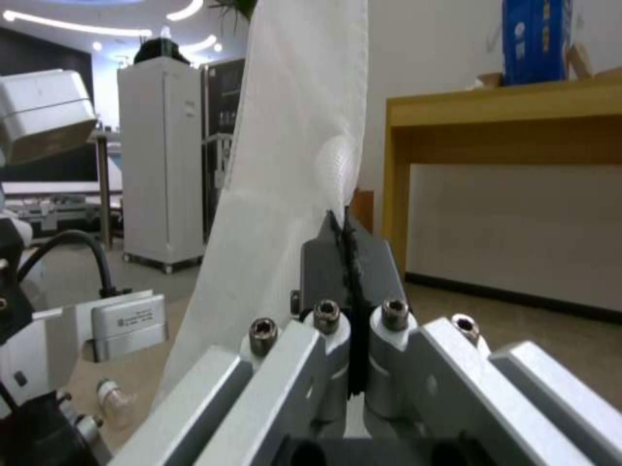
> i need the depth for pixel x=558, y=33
1.20 metres
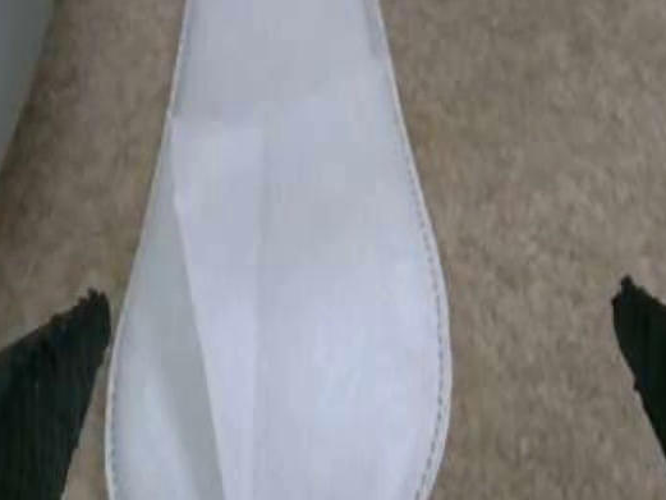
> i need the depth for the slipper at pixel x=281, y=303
0.19 metres
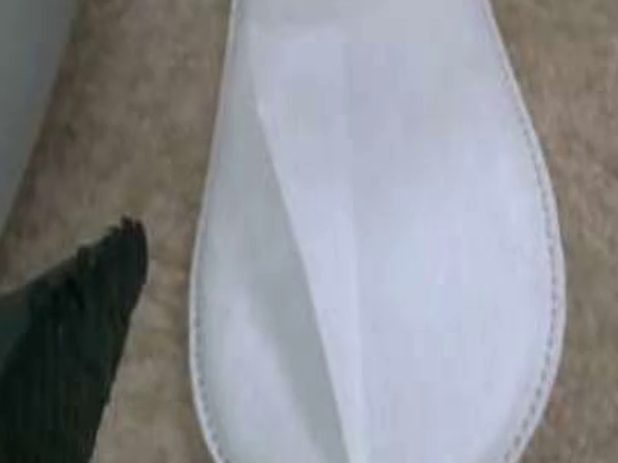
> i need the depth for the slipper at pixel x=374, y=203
0.21 metres
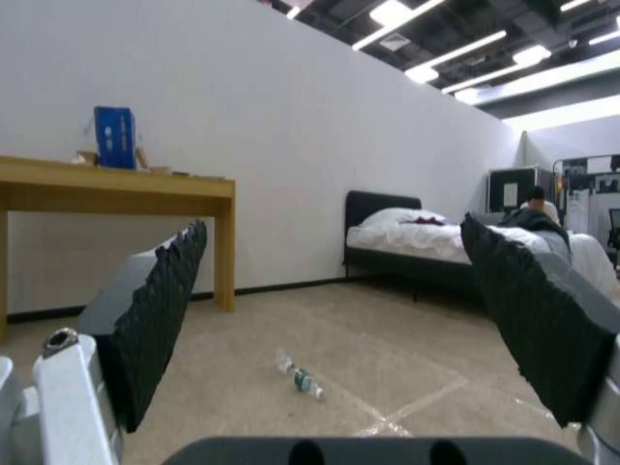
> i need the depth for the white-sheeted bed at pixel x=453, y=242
2.63 metres
